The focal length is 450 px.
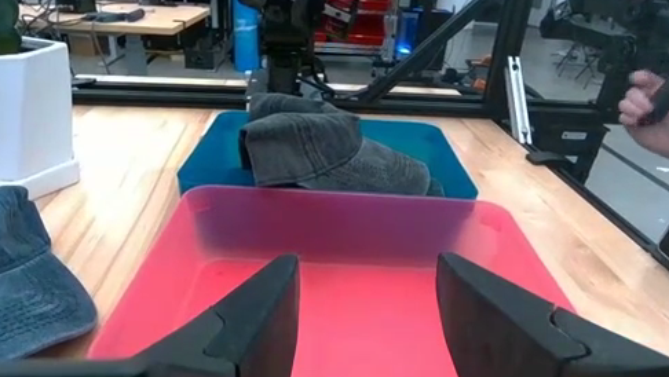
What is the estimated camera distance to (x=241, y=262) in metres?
0.374

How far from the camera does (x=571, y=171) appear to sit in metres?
0.626

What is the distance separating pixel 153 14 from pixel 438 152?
2.135m

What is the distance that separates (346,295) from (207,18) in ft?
8.142

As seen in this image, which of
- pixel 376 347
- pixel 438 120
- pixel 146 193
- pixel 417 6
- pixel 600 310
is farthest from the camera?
pixel 417 6

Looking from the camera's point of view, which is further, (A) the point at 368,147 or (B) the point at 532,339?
(A) the point at 368,147

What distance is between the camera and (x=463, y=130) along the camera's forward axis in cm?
74.2

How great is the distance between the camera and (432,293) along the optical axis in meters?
0.358

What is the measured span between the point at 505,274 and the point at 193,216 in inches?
9.60

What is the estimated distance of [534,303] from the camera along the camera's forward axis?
7.6 centimetres

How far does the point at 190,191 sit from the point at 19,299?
0.129m

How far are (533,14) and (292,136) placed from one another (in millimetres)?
552

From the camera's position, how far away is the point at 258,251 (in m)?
0.377

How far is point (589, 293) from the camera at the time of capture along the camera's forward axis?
1.229ft

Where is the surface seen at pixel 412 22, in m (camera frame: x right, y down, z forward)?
(0.621, -1.331, 3.605)

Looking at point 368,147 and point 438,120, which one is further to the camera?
point 438,120

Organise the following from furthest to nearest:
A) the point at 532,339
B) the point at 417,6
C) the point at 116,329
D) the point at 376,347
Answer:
the point at 417,6, the point at 376,347, the point at 116,329, the point at 532,339

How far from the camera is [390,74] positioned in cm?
75.7

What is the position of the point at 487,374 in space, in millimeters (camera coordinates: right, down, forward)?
(27, 33, 79)

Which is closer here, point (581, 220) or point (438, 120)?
point (581, 220)

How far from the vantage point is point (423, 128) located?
1.727 feet

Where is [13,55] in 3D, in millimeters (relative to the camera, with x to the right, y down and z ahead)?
(-289, -119, 396)

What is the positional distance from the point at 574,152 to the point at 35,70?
838 millimetres
